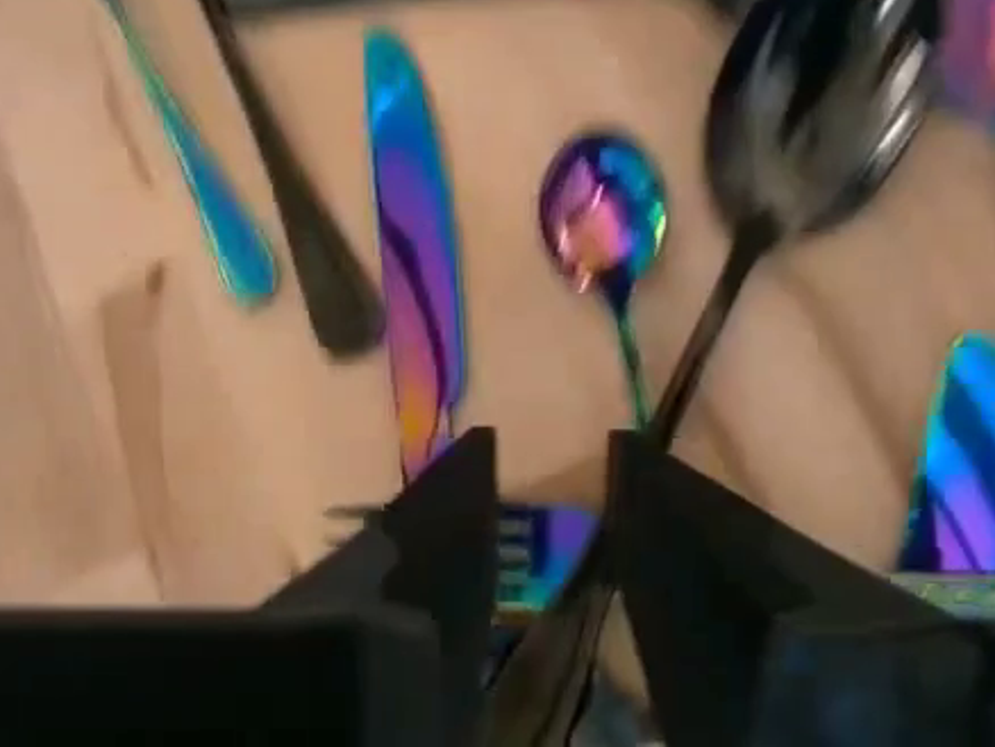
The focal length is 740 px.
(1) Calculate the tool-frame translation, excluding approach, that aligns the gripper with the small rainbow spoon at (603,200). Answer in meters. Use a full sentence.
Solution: To center the small rainbow spoon at (603,200) on the tool axis, the gripper moves 0.018m to the right and 0.023m up.
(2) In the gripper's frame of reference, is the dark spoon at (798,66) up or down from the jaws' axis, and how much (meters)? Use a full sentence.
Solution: The up/down offset of the dark spoon at (798,66) from the tool axis, in the gripper's own frame, is 0.054m up.
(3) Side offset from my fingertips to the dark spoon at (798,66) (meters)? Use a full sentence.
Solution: The side offset from the fingertips to the dark spoon at (798,66) works out to 0.050m to the right.
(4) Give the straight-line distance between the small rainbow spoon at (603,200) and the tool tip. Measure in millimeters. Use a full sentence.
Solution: The straight-line distance between the gripper tips and the small rainbow spoon at (603,200) is 88mm.
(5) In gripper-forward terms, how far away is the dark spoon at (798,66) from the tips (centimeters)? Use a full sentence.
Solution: Counting only the direction the gripper points, the dark spoon at (798,66) is ahead of the jaw tips by 5.7cm.
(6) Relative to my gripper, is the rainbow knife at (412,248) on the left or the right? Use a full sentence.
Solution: Measured against the claw, the rainbow knife at (412,248) lies left.
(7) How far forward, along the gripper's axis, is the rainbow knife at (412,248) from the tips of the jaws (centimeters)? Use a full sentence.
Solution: Counting only the direction the gripper points, the rainbow knife at (412,248) is ahead of the jaw tips by 9.3cm.
